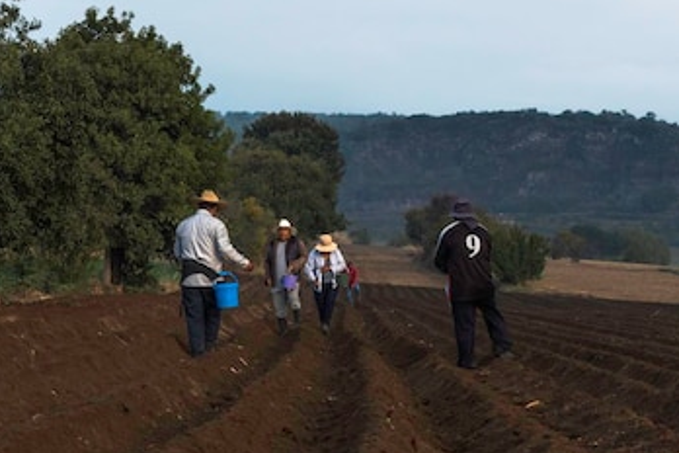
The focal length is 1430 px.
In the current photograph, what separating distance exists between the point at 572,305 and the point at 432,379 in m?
37.0

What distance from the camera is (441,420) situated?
13921 mm

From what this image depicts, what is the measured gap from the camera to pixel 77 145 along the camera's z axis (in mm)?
36555

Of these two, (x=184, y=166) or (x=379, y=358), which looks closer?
(x=379, y=358)

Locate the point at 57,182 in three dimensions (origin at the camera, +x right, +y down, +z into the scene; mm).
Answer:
(-6902, -1075, 34692)

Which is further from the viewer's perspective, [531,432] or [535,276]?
[535,276]

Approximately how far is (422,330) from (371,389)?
13907mm

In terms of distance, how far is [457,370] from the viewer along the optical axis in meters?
17.6

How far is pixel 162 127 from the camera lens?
43.6 m

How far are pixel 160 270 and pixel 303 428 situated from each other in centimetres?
4984

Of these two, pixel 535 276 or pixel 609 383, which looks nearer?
pixel 609 383

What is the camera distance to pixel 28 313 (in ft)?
74.9

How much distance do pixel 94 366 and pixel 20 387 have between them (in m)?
2.73

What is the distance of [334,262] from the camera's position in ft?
73.0

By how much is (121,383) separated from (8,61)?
12277 mm

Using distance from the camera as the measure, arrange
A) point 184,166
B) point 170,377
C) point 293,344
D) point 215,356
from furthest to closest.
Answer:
1. point 184,166
2. point 293,344
3. point 215,356
4. point 170,377

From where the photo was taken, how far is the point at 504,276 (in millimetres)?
79237

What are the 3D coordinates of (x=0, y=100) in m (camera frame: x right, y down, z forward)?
(-7.64, -2.84, 31.97)

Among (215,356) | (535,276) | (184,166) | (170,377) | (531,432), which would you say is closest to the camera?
(531,432)

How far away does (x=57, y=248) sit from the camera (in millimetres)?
34081

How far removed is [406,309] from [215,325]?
25.3 meters

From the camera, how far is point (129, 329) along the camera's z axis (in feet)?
74.1

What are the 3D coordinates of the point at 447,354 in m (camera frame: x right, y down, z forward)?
(1.59, 1.89, 21.07)
